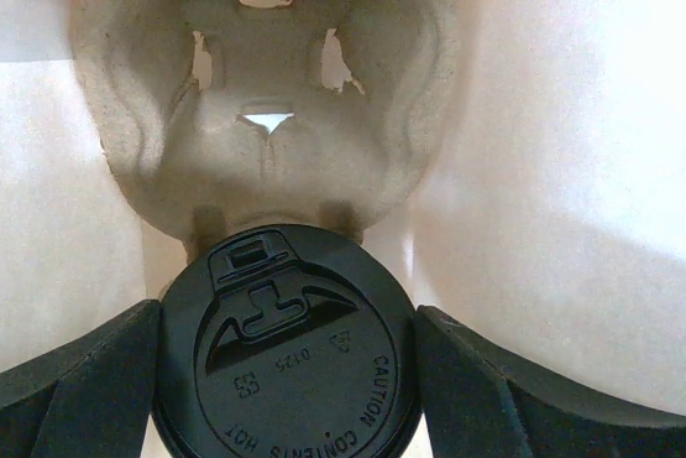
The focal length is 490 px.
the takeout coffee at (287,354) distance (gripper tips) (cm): 2
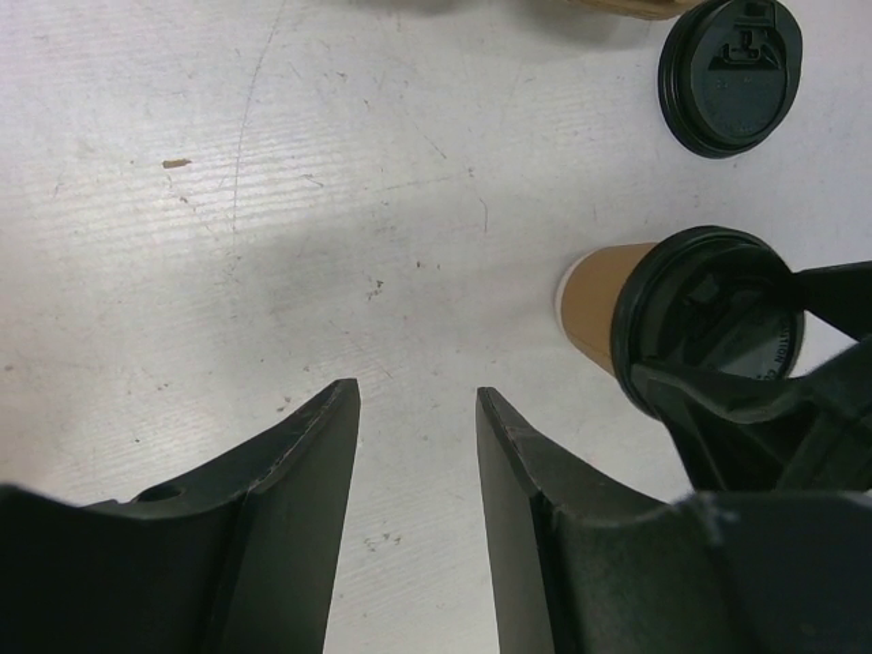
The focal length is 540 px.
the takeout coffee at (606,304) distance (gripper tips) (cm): 13
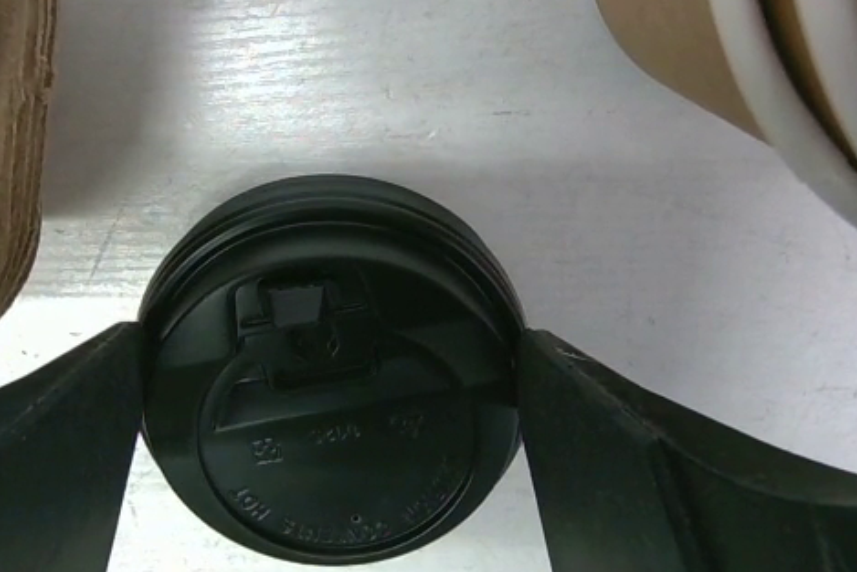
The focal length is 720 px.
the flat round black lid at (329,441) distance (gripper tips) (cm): 2
